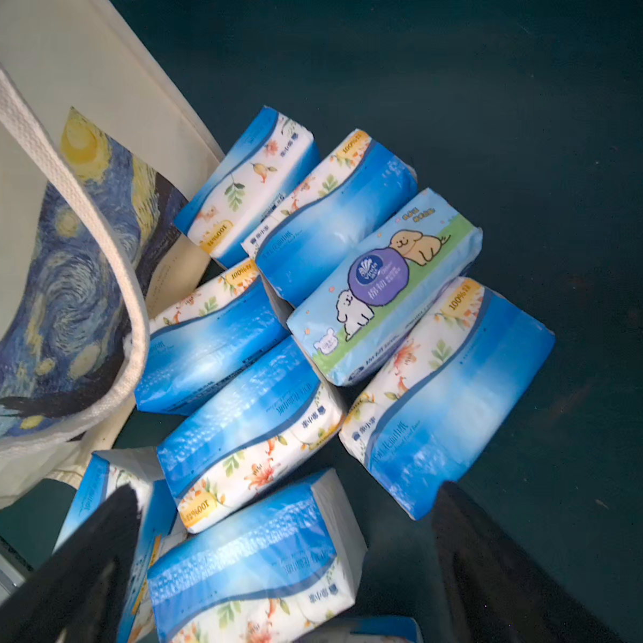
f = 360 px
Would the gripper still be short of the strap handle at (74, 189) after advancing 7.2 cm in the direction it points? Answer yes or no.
yes

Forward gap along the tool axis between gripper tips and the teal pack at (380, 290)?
Estimated 16.4 cm.

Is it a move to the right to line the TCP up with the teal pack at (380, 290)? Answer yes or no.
yes

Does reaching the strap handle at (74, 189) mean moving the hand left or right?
That's left.

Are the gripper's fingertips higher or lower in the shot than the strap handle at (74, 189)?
The gripper's fingertips are lower in the shot.

